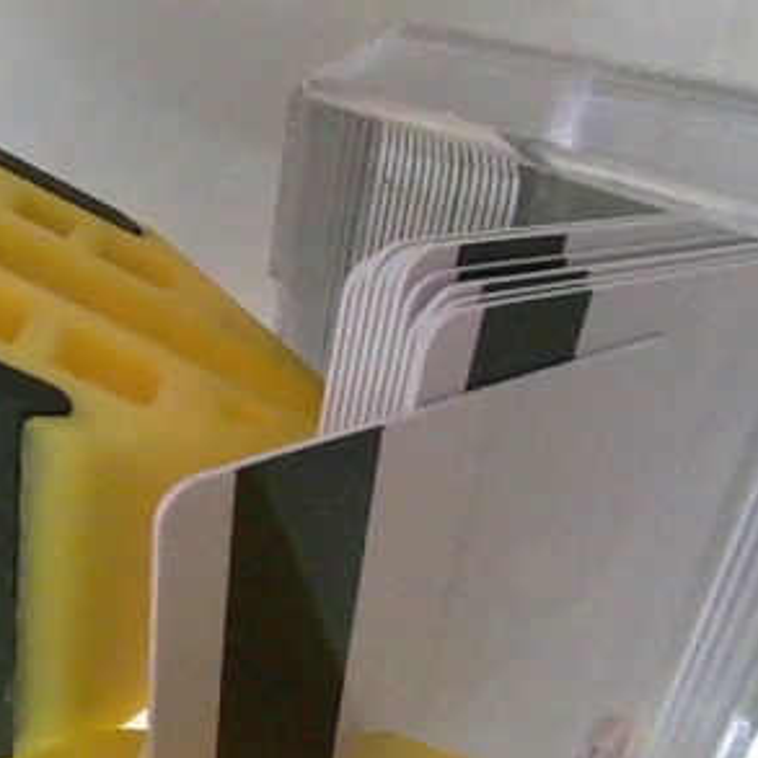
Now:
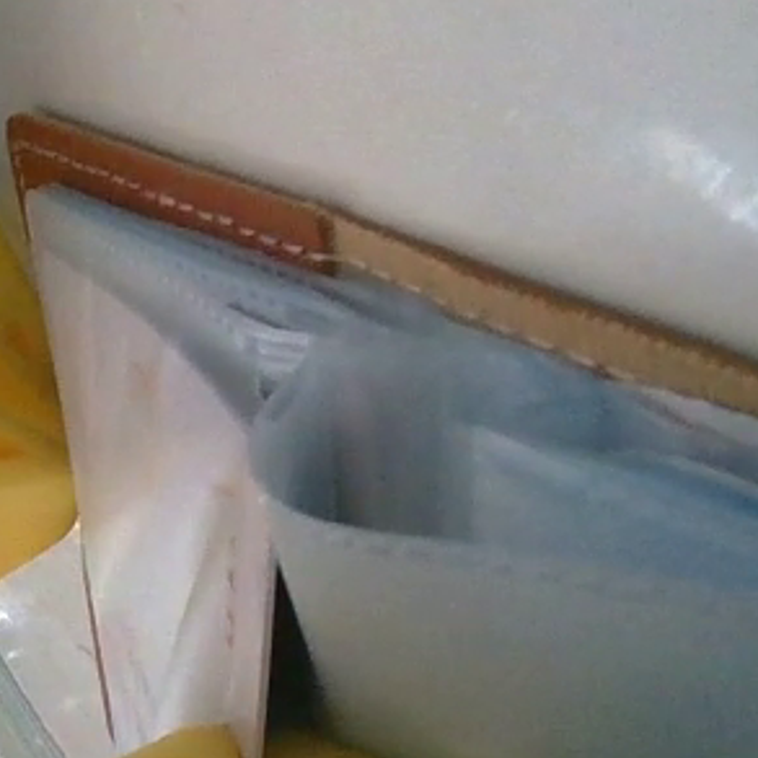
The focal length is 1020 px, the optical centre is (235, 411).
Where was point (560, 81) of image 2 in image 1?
out of view
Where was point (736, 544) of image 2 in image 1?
out of view
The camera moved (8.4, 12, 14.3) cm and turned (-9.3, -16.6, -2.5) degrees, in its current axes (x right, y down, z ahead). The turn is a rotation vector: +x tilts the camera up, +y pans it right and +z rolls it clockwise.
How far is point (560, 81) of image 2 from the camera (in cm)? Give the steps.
In image 1: out of view, so can't triangulate
Estimated depth: about 5.6 cm
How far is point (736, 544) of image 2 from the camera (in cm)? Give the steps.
In image 1: out of view, so can't triangulate
Estimated depth: about 5.4 cm
